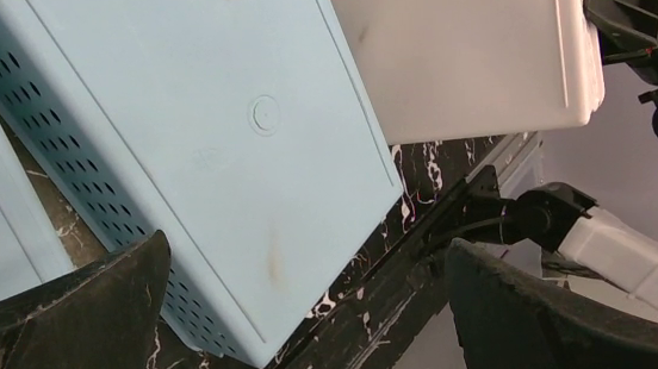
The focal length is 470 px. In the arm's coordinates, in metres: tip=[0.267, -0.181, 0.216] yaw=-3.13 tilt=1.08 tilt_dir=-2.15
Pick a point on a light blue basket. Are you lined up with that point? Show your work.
Light blue basket: pixel (153, 38)
Spot straight below the gripper: (118, 211)
Offset right in the picture ≈ 0.010 m
Offset up in the picture ≈ 0.088 m
Picture right, in the arm's axes = (cos(yaw), sin(yaw)) = (cos(-3.13), sin(-3.13)) = (-1.000, -0.012)
Picture up, in the arm's axes = (-sin(yaw), cos(yaw)) = (0.012, -1.000)
Move = offset right · picture right + offset up · picture up = 0.010 · (-1.000, -0.012) + 0.088 · (0.012, -1.000) = (-0.009, -0.088) m
Target = tip + move = (0.267, -0.181) + (-0.009, -0.088) = (0.258, -0.269) m
Distance to move = √((-0.009)² + (-0.088)²) = 0.088 m
Lined up (within 0.02 m)? 0.088 ≥ 0.02, so no
